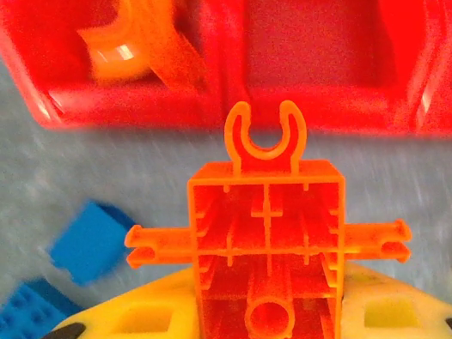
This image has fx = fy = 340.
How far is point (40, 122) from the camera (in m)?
0.212
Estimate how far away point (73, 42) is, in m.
0.230
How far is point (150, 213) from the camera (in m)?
0.236
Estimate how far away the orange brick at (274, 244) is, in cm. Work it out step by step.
True span ~ 4.1 cm
Opposite edges: (197, 316), (345, 181)
Span in the image = sqrt((345 - 197)**2 + (316 - 181)**2) = 200 px
Distance from the camera = focal length * true span / span in the image = 340 * 4.1 / 200 = 7.0 cm
